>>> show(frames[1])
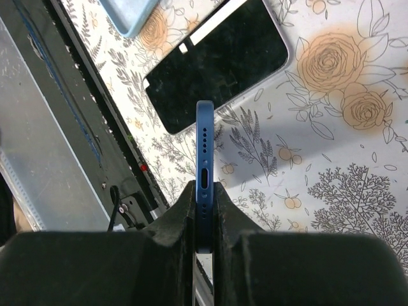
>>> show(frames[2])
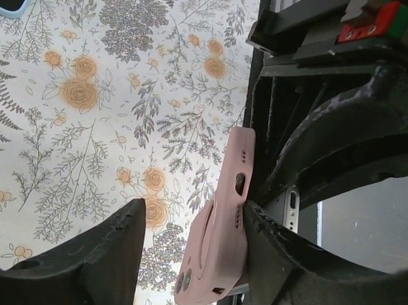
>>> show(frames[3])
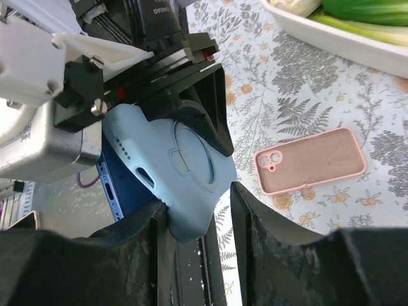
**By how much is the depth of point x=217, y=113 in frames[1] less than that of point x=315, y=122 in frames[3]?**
15.8 cm.

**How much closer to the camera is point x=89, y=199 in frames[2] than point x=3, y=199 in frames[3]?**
32.2 cm.

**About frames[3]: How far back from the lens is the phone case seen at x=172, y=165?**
About 13.4 cm.

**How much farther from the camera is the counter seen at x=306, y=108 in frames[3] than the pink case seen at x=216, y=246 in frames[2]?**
27.1 cm.

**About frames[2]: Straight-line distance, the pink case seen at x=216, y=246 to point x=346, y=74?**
About 8.7 cm.

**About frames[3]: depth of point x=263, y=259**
About 6.3 cm.

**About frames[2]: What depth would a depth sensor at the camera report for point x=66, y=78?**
About 40.2 cm.

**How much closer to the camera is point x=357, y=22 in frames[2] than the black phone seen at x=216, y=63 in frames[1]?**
13.0 cm.

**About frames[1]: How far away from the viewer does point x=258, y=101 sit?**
About 21.4 cm.

